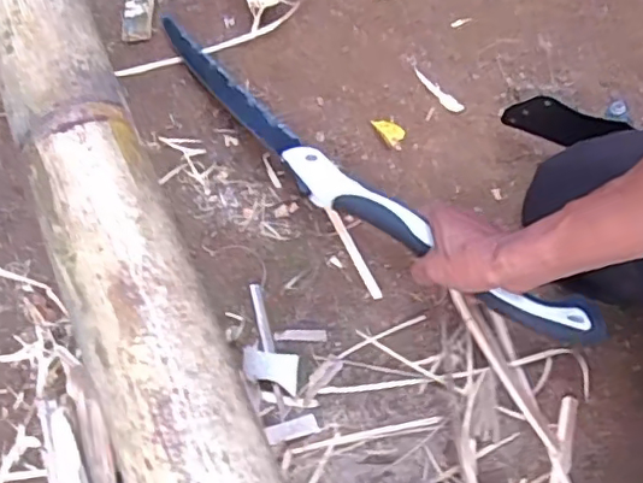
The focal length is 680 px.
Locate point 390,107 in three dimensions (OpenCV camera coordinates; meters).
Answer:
(0.079, -0.152, 0.776)

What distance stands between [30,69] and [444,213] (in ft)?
1.17

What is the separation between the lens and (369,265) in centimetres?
70.1

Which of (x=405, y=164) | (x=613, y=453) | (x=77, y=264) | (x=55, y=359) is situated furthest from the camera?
(x=405, y=164)

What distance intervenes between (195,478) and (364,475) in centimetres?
24.7

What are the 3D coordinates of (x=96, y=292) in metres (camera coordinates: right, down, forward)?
(-0.150, 0.034, 0.454)

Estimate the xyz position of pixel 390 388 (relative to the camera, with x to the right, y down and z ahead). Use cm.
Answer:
(6.5, 13.9, 64.3)

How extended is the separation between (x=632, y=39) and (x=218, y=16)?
49.1 cm

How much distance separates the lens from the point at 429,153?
0.74 metres

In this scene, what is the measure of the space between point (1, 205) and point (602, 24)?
2.370ft

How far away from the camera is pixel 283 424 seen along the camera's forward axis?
0.62m

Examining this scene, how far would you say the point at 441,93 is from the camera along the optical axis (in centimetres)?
77.2

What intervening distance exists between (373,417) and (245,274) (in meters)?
0.19

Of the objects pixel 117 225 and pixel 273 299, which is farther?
pixel 273 299

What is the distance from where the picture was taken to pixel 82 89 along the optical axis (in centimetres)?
52.6

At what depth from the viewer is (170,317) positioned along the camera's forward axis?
0.45m

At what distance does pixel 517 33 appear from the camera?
0.81 m

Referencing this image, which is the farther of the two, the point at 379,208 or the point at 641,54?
the point at 641,54

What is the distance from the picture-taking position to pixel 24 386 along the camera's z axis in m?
0.66

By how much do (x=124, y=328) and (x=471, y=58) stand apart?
1.768 ft

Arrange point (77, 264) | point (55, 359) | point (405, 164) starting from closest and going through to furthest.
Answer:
point (77, 264) < point (55, 359) < point (405, 164)

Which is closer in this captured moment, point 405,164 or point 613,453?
point 613,453

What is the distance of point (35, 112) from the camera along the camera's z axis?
519mm
